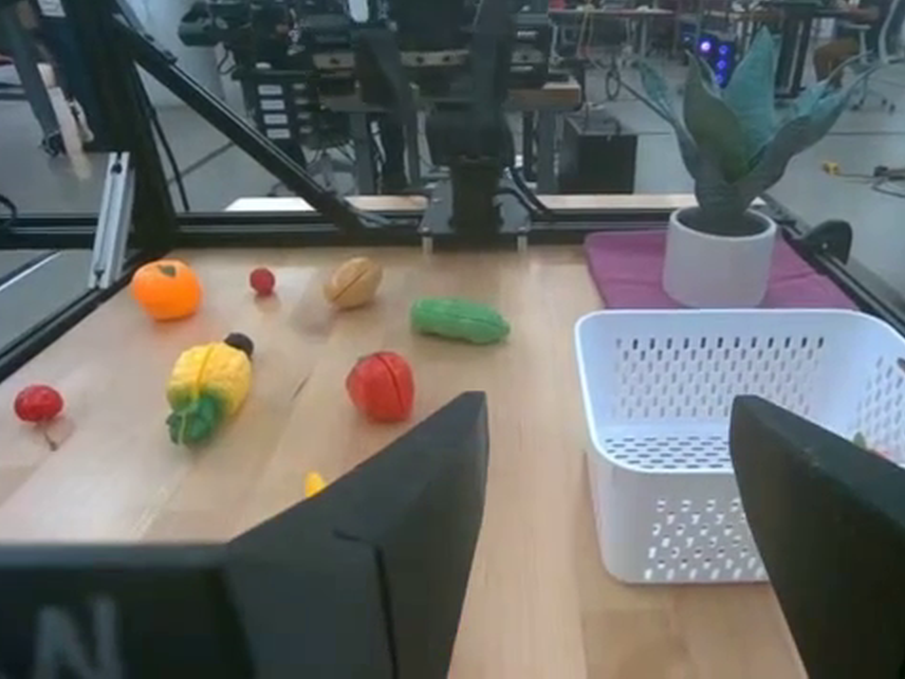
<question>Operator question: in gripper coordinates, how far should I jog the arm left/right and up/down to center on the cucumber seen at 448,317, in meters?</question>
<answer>left by 0.093 meters, down by 0.114 meters</answer>
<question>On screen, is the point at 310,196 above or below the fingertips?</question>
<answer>above</answer>
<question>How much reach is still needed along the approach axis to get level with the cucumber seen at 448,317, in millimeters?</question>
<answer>396 millimeters</answer>
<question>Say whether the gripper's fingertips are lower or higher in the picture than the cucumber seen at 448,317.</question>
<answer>lower</answer>
